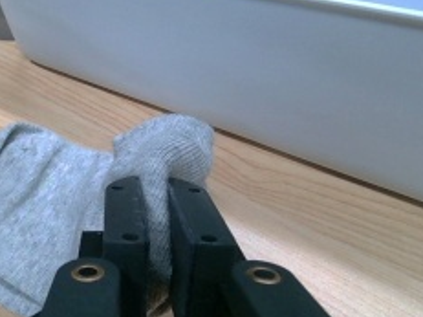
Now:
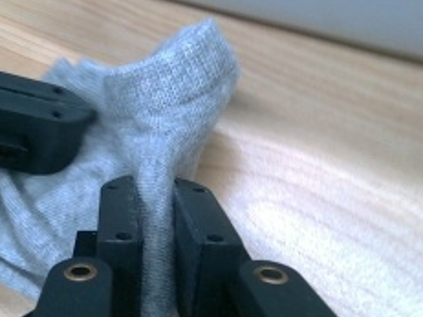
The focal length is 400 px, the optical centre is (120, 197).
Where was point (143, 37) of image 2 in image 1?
[51, 102]
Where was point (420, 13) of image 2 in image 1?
[206, 101]
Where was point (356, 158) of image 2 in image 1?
hidden
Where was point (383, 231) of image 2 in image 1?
hidden
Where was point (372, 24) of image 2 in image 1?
[186, 105]
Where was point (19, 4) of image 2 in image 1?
out of view
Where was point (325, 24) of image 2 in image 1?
[162, 103]
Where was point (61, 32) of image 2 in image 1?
out of view
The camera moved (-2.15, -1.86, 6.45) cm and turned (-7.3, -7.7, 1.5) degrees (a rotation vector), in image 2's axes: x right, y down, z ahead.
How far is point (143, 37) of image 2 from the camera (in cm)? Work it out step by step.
Same point in image 1: (51, 102)
Lens distortion: small
Corrected for the turn = (51, 102) rotated by (7.3, 7.7, -1.5) degrees = (101, 49)
Parallax in x = 101 − 143 = -42 px
Pixels from centre = 101 − 120 = -19 px
Depth = (focal length × move right − pixels from centre × move ahead) ÷ parallax = (400 × (-2.15) − (-19) × 6.45) ÷ (-42) = (-860 − (-122.55)) ÷ (-42) = -737.45 ÷ (-42) = 17.6 cm
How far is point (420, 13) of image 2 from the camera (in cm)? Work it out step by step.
Same point in image 1: (206, 101)
Lens distortion: small
Corrected for the turn = (206, 101) rotated by (7.3, 7.7, -1.5) degrees = (266, 37)
Parallax in x = 266 − 420 = -154 px
Pixels from centre = 266 − 120 = 146 px
Depth = (focal length × move right − pixels from centre × move ahead) ÷ parallax = (400 × (-2.15) − 146 × 6.45) ÷ (-154) = (-860 − 941.7) ÷ (-154) = -1801.7 ÷ (-154) = 11.7 cm
